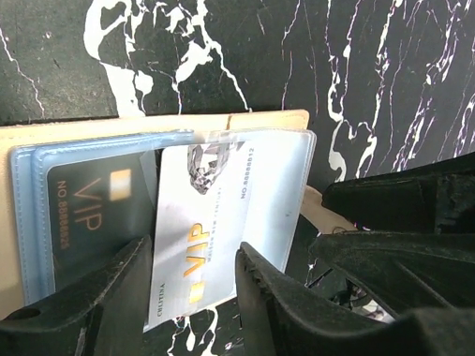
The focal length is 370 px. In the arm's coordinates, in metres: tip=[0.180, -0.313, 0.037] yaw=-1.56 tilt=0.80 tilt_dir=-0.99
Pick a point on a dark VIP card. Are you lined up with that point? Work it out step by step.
Dark VIP card: at (101, 200)
Where the gripper would land if lowered vertically: (172, 237)
Gap right in the image ≈ -0.030 m
Gap up in the image ≈ 0.026 m
Image right, in the arm's axes = (cos(yaw), sin(yaw)) = (cos(-1.56), sin(-1.56)) = (0.011, -1.000)
Image up, in the arm's axes = (-sin(yaw), cos(yaw)) = (1.000, 0.011)
Move = gap right * image right + gap up * image up = -0.030 * (0.011, -1.000) + 0.026 * (1.000, 0.011) = (0.026, 0.030) m
Goal = tip + move = (0.180, -0.313) + (0.026, 0.030) = (0.206, -0.283) m
Length of the move = sqrt(0.026^2 + 0.030^2) = 0.040 m
Lined up (within 0.02 m)? 0.040 >= 0.02, so no
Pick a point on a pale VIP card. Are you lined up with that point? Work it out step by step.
Pale VIP card: at (205, 185)
Where the gripper would land if lowered vertically: (172, 237)
Gap right in the image ≈ 0.017 m
Gap up in the image ≈ 0.019 m
Image right, in the arm's axes = (cos(yaw), sin(yaw)) = (cos(-1.56), sin(-1.56)) = (0.011, -1.000)
Image up, in the arm's axes = (-sin(yaw), cos(yaw)) = (1.000, 0.011)
Move = gap right * image right + gap up * image up = 0.017 * (0.011, -1.000) + 0.019 * (1.000, 0.011) = (0.019, -0.017) m
Goal = tip + move = (0.180, -0.313) + (0.019, -0.017) = (0.199, -0.330) m
Length of the move = sqrt(0.019^2 + (-0.017)^2) = 0.025 m
Lined up (within 0.02 m)? 0.025 >= 0.02, so no
